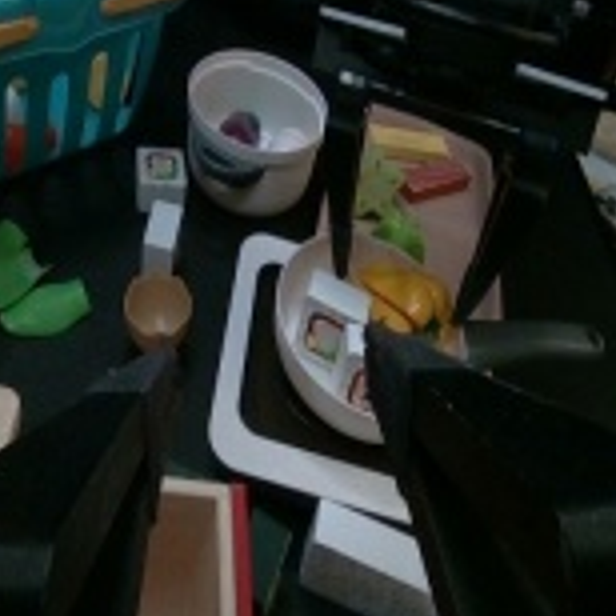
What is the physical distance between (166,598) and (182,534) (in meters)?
0.037

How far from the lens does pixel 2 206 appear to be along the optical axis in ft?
1.329

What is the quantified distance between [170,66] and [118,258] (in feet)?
0.633

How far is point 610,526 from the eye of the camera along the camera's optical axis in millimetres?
77

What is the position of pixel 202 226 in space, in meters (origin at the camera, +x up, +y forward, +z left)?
(0.044, 0.442, 0.076)

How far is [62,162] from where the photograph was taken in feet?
1.451

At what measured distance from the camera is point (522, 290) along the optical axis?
1.620 feet

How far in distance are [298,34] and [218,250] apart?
26.0cm

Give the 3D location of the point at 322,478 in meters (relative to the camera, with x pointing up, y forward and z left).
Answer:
(-0.064, 0.324, -0.006)

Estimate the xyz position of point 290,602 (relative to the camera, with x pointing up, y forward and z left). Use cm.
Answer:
(-10.8, 31.5, 0.9)

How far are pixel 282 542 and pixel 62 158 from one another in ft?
0.909

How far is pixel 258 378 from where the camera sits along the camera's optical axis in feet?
1.147

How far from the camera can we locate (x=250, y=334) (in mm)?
365

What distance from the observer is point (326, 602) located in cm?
32.0

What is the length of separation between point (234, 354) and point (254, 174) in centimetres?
12.0

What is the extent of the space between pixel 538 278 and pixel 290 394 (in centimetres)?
25.0

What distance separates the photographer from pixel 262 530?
296 mm

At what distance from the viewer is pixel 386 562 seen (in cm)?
30.1
